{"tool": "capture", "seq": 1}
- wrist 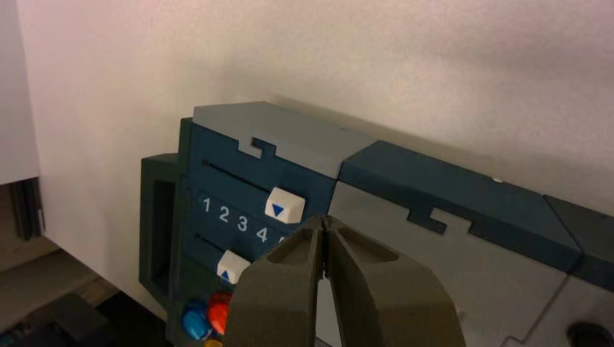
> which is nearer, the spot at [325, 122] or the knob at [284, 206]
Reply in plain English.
The knob at [284, 206], it seems.
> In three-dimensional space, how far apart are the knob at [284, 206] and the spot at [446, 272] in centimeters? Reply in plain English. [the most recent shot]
~8.2 centimeters
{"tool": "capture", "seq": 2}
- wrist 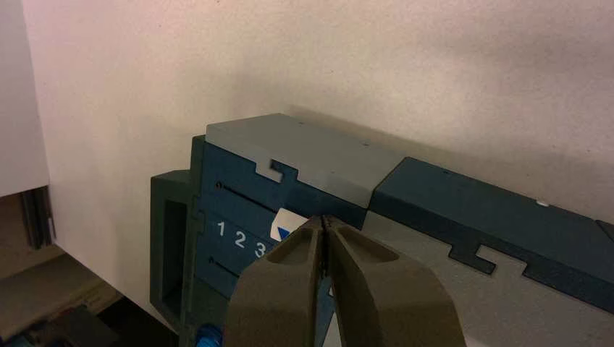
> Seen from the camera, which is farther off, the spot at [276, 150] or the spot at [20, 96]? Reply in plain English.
Probably the spot at [20, 96].
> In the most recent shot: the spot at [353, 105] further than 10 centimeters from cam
Yes.
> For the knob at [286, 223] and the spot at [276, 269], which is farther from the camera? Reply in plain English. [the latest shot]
My answer is the knob at [286, 223].
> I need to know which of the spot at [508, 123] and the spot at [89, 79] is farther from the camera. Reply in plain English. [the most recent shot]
The spot at [89, 79], it's more distant.
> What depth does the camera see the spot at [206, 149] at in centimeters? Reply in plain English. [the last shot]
The spot at [206, 149] sits about 17.8 centimeters away.
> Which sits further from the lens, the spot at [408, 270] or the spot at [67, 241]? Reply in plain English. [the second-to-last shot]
The spot at [67, 241] sits farther back.
